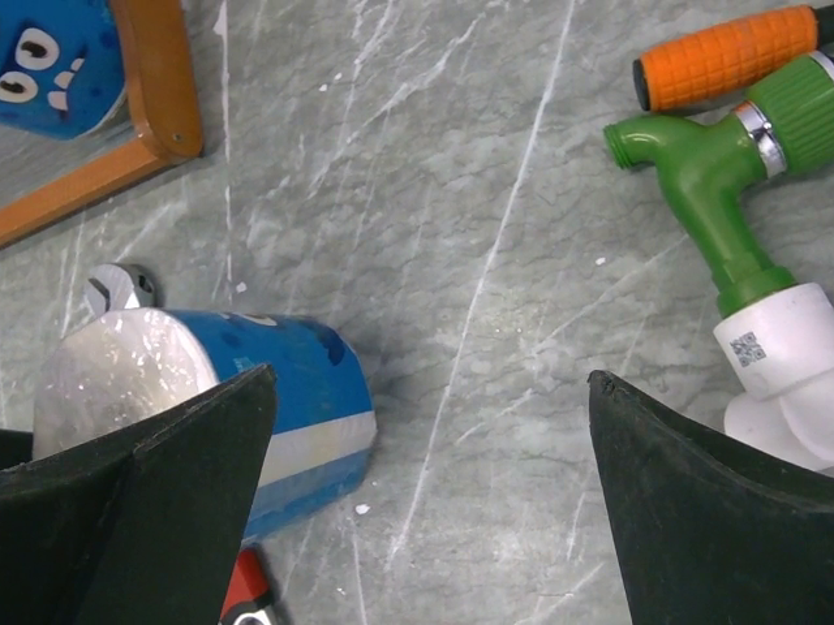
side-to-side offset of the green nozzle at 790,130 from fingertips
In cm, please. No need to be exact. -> Right by 12 cm
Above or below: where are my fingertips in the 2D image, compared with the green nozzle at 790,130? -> Below
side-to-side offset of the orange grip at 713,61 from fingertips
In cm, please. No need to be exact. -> Right by 11 cm
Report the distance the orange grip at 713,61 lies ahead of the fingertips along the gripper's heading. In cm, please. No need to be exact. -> 13 cm
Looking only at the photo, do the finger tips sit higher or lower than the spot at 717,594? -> Higher
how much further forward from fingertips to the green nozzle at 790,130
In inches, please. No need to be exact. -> 4 in
